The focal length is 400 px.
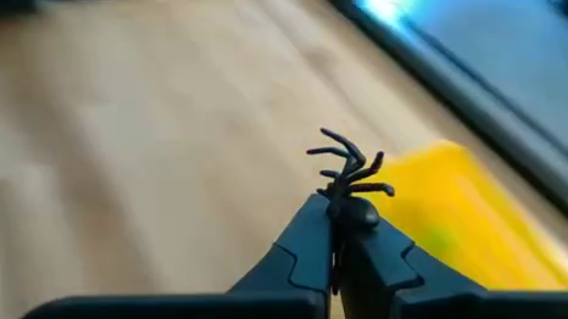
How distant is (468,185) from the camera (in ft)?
0.982

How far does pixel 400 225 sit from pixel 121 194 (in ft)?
0.720

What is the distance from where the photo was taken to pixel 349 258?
86 millimetres

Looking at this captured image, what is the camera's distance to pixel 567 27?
233.3cm

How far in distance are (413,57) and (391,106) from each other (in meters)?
0.076

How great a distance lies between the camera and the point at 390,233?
0.266 feet

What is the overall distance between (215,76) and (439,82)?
23.8cm

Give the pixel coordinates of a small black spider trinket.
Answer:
(352, 173)

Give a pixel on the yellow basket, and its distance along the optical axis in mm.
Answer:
(475, 223), 299 mm

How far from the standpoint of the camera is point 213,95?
15.19 inches

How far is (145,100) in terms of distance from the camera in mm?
372

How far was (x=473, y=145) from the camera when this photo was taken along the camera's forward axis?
15.17 inches

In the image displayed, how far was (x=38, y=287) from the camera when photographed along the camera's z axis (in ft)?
0.862

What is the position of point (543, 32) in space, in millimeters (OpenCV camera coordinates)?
(1556, -764, 2267)

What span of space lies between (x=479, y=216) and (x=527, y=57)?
2218mm

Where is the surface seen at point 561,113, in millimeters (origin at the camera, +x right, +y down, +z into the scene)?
(1328, -218, 1818)

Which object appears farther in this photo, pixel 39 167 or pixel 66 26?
pixel 66 26

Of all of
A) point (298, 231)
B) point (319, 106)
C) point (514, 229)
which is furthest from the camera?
point (319, 106)

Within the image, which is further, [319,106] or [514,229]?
[319,106]
